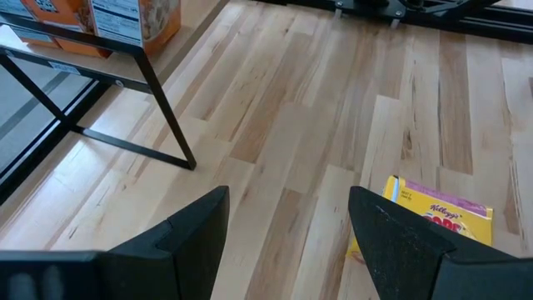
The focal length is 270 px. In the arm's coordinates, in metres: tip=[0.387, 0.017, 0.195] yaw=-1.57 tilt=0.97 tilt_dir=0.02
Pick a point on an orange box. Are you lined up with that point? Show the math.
Orange box: at (65, 13)
Spot straight below the gripper: (284, 286)
Offset right in the picture ≈ -0.167 m
Offset up in the picture ≈ 0.160 m
Picture right, in the arm's axes = (cos(yaw), sin(yaw)) = (cos(-1.57), sin(-1.57)) = (0.001, -1.000)
Picture up, in the arm's axes = (-sin(yaw), cos(yaw)) = (1.000, 0.001)
Move = offset right × picture right + offset up × picture up = -0.167 × (0.001, -1.000) + 0.160 × (1.000, 0.001) = (0.160, 0.167) m
New position = tip + move = (0.387, 0.017) + (0.160, 0.167) = (0.547, 0.184) m
Length of the move = √(0.160² + 0.167²) = 0.231 m
Lined up (within 0.02 m)? 0.231 ≥ 0.02, so no
